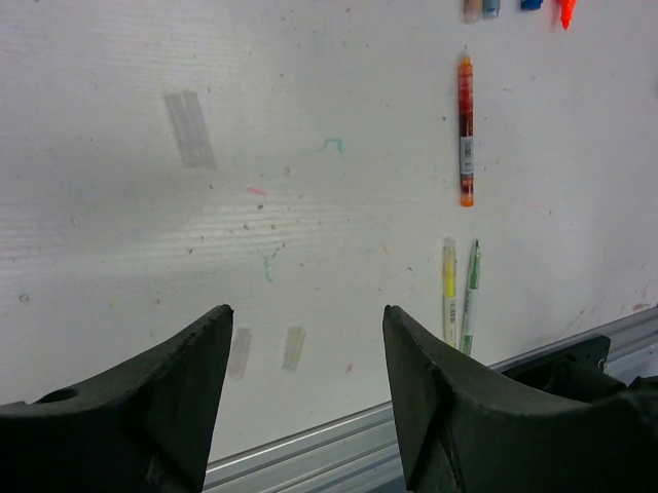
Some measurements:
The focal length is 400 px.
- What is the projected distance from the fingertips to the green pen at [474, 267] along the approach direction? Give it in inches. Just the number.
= 6.0
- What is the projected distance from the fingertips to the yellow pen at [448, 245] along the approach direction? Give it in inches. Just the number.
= 6.0
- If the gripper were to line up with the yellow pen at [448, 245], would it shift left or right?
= right
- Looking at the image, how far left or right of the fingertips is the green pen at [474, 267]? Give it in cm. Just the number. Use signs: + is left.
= -13.8
